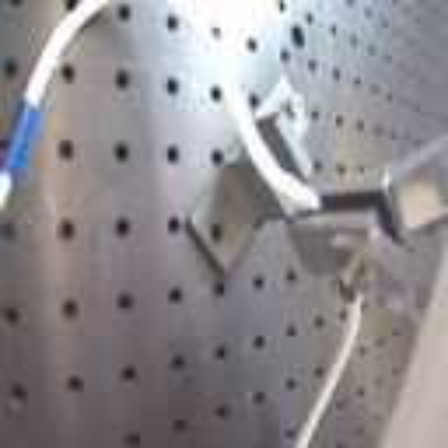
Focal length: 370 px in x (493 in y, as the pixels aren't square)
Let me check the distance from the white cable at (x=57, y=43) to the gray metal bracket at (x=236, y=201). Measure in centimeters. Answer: approximately 10.1 centimetres
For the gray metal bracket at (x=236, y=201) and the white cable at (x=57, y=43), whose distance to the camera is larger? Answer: the gray metal bracket
